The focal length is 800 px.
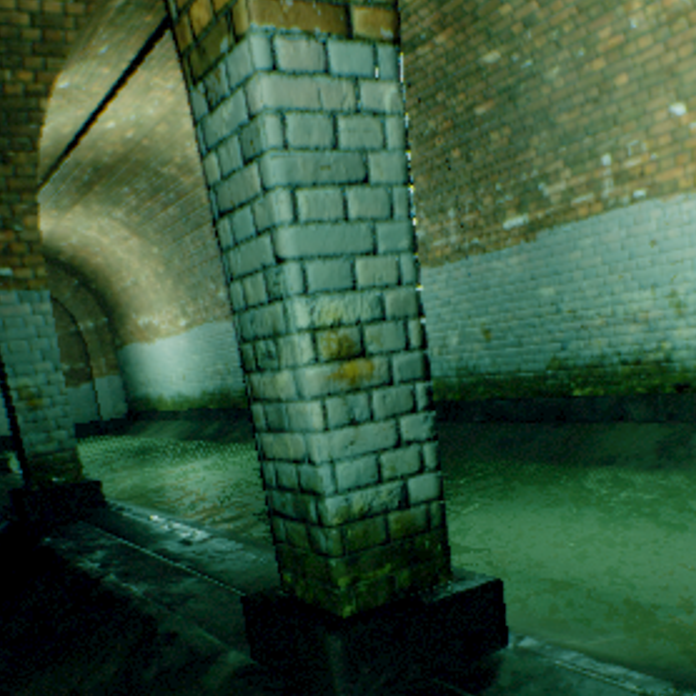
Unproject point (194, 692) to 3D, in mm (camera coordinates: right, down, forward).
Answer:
(-527, 1174, 2563)

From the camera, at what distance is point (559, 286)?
8.15m

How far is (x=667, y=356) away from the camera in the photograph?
7125 millimetres

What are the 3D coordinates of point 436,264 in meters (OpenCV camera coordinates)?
(1.05, -0.88, 9.74)

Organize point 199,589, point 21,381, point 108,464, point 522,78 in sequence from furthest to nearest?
point 108,464 → point 522,78 → point 21,381 → point 199,589

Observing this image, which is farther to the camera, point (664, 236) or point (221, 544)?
point (664, 236)

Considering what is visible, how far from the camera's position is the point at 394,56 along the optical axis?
2.45m

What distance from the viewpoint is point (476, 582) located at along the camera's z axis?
7.88ft

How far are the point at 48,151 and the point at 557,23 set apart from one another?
25.2ft

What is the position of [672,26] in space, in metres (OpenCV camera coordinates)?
(2.48, -2.35, 6.69)

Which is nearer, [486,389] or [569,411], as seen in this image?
[569,411]

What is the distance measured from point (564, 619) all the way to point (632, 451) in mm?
3745

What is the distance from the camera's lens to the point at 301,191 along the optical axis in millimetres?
2274

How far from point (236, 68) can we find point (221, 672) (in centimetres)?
183

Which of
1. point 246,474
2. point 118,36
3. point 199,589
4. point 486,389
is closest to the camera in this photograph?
point 199,589

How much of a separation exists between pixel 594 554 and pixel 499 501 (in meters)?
2.01

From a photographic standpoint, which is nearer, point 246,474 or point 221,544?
point 221,544

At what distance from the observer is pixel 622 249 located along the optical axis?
746cm

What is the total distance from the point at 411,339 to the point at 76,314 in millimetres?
20259

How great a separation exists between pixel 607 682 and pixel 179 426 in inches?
629

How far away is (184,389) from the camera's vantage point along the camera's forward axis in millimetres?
17812

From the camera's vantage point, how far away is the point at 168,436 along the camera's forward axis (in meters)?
17.0

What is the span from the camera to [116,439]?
19.6m
